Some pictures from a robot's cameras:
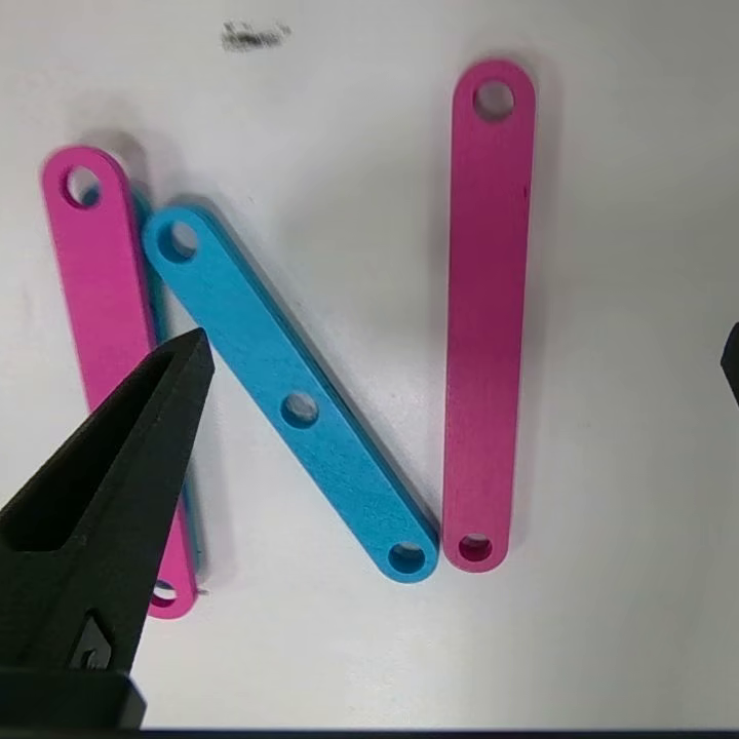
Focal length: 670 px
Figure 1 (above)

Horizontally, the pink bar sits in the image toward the right.
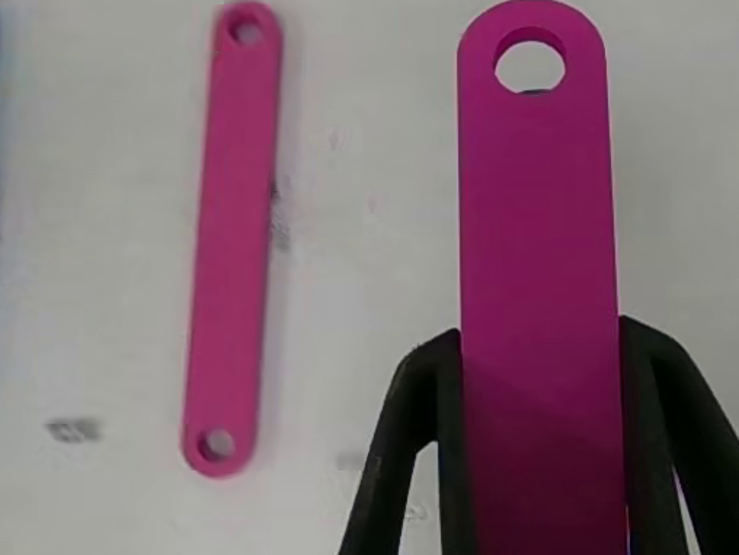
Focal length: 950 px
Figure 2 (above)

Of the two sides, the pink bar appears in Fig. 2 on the left.
